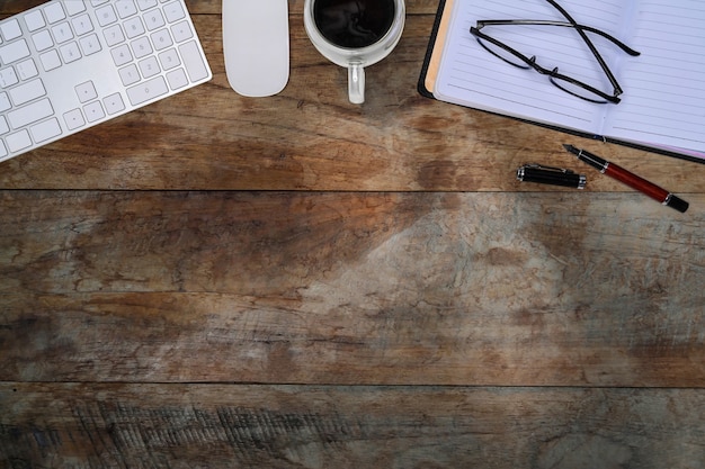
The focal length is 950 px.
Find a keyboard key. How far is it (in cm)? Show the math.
Position in the image: (30, 114)
Endpoints: (9, 120), (51, 106)
Span in pixels = sqrt((51 - 9)**2 + (120 - 106)**2) = 44 px
Real span ~ 3.9 cm
Depth = focal length * real span / span in pixels = 950 * 3.9 / 44 = 84.2 cm
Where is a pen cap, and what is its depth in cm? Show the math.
Position in the image: (551, 177)
Endpoints: (517, 171), (586, 181)
Span in pixels = sqrt((586 - 517)**2 + (181 - 171)**2) = 70 px
Real span ~ 6.0 cm
Depth = focal length * real span / span in pixels = 950 * 6.0 / 70 = 81.4 cm
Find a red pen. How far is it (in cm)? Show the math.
Position in the image: (630, 179)
Endpoints: (563, 145), (687, 208)
Span in pixels = sqrt((687 - 563)**2 + (208 - 145)**2) = 139 px
Real span ~ 12.0 cm
Depth = focal length * real span / span in pixels = 950 * 12.0 / 139 = 82.0 cm
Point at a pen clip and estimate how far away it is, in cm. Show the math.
Position in the image: (549, 168)
Endpoints: (523, 165), (574, 172)
Span in pixels = sqrt((574 - 523)**2 + (172 - 165)**2) = 51 px
Real span ~ 4.6 cm
Depth = focal length * real span / span in pixels = 950 * 4.6 / 51 = 85.7 cm
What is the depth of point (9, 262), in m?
0.847
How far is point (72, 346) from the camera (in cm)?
84.4
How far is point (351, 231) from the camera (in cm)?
83.6
